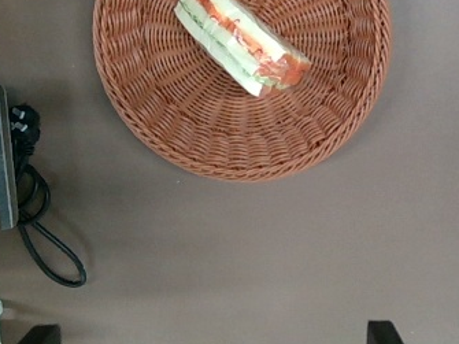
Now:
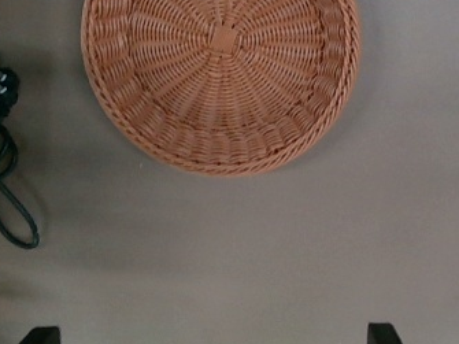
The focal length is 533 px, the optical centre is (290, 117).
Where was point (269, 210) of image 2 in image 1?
[318, 206]
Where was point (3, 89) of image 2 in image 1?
[24, 127]
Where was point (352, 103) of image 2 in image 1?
[390, 80]
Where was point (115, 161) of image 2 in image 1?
[151, 181]
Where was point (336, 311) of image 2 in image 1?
[404, 300]
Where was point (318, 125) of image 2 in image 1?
[358, 109]
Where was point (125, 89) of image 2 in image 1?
[149, 106]
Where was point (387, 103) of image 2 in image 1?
[424, 74]
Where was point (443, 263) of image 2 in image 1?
out of view
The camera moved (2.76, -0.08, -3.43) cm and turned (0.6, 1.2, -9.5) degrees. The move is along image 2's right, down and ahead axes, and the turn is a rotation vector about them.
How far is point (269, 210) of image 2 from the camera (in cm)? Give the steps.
Match in image 1: (318, 206)
Lens distortion: small
Without the rotation = (318, 206) rotated by (-0.6, -1.2, 9.5) degrees = (291, 214)
Disparity in x = 291 - 269 = 22 px
Pixels from centre = 291 - 290 = 1 px
Depth = (focal length * move right - pixels from centre * move ahead) / disparity = (533 * 2.76 - 1 * (-3.43)) / 22 = (1471.08 - (-3.43)) / 22 = 1474.51 / 22 = 67.0 cm
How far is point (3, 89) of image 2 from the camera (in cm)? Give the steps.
Match in image 1: (24, 127)
Lens distortion: small
Without the rotation = (24, 127) rotated by (-0.6, -1.2, 9.5) degrees = (12, 87)
Disparity in x = 12 - 3 = 9 px, too small to triangulate
Estimated depth ≈ 59.5 cm
